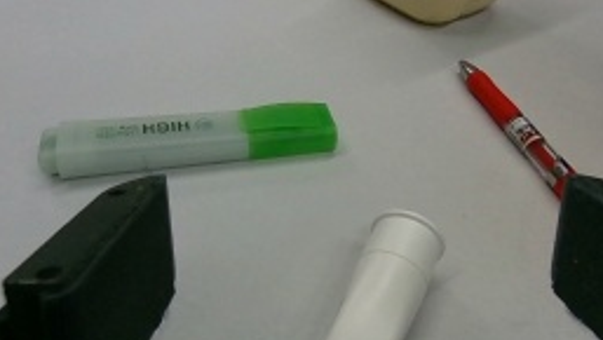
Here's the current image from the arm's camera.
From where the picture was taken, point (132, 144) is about 0.208 metres away.
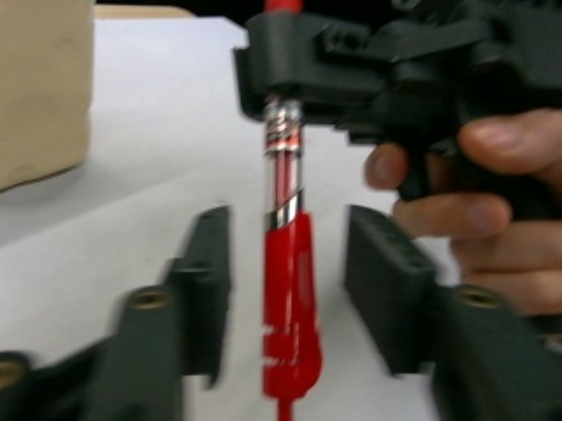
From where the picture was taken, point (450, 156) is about 0.156 metres away.
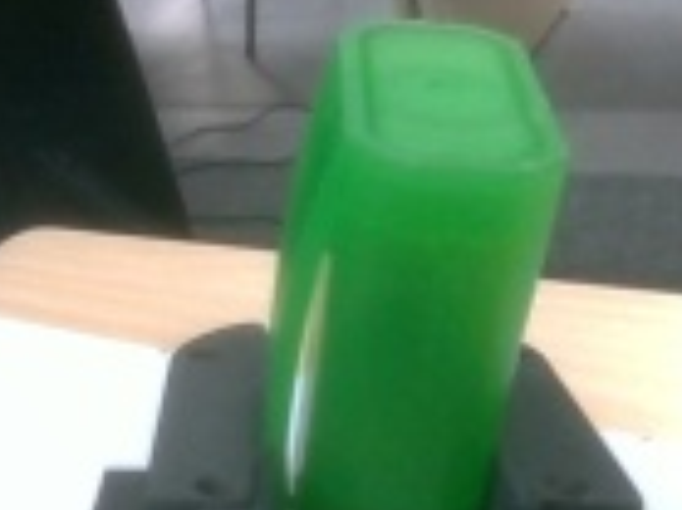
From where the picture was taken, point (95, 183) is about 1.501 metres away.
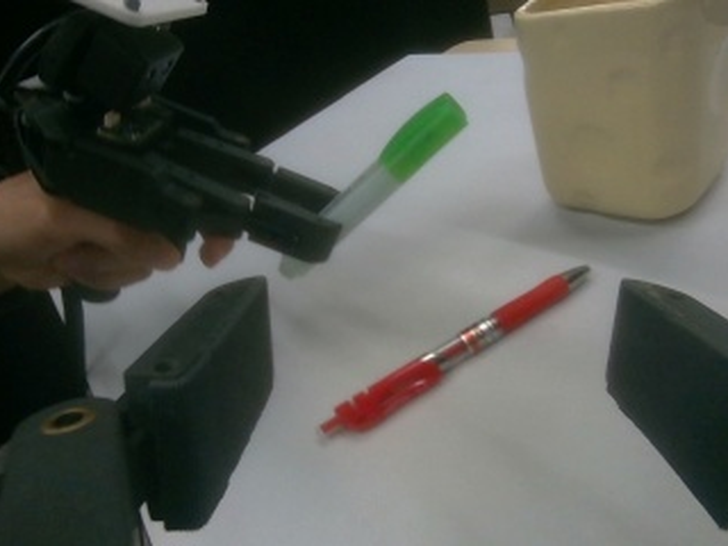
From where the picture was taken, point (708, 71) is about 0.201 metres away.
